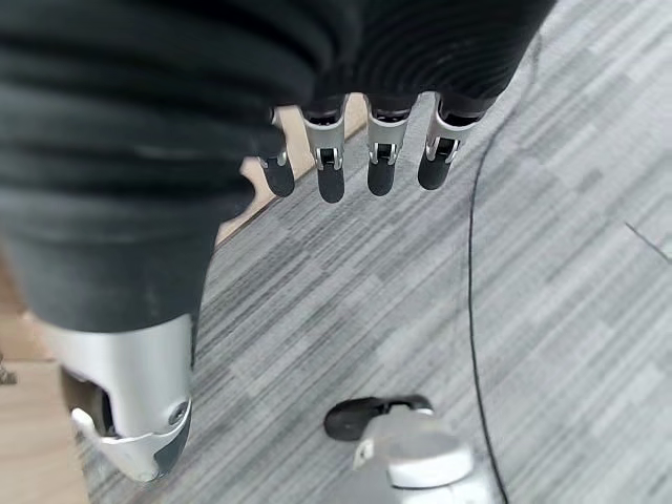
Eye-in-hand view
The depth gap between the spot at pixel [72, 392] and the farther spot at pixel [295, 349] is 56.0 cm.
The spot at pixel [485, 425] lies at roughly 56.8 cm from the camera.
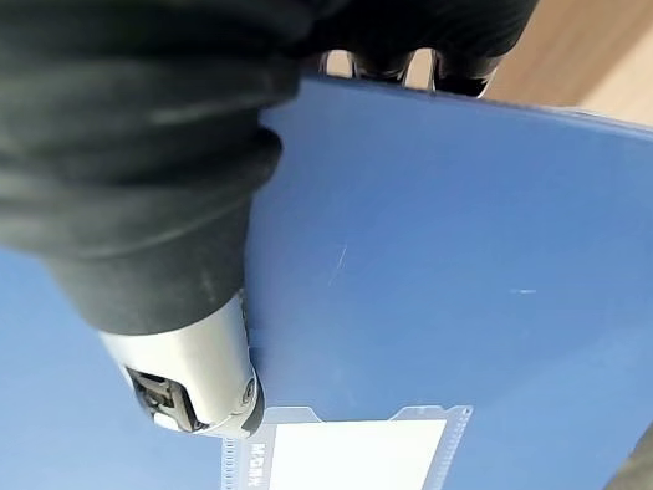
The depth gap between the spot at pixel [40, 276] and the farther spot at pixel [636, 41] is 32.5 cm.
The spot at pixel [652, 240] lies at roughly 12.1 cm from the camera.
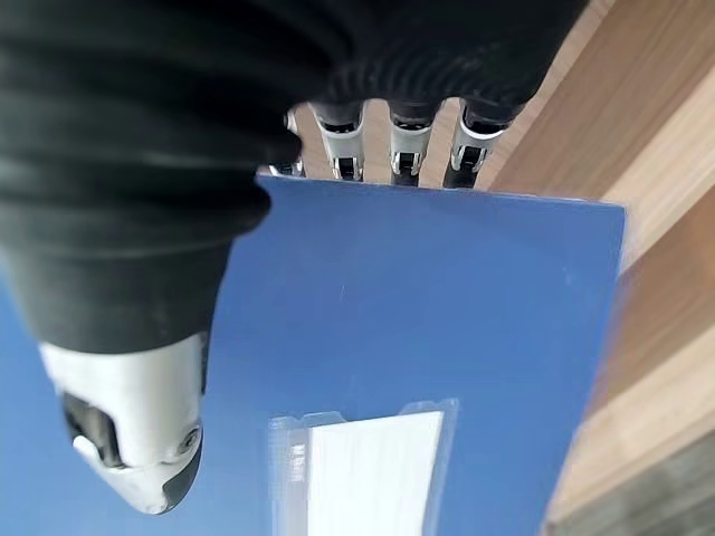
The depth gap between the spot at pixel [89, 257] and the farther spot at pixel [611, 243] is 7.3 cm.
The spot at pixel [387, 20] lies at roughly 5.2 cm from the camera.
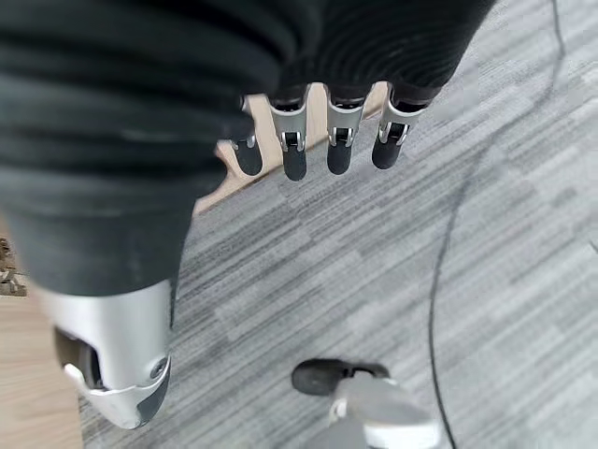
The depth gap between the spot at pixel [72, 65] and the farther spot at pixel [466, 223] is 59.0 cm.
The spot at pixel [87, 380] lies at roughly 8.1 cm from the camera.
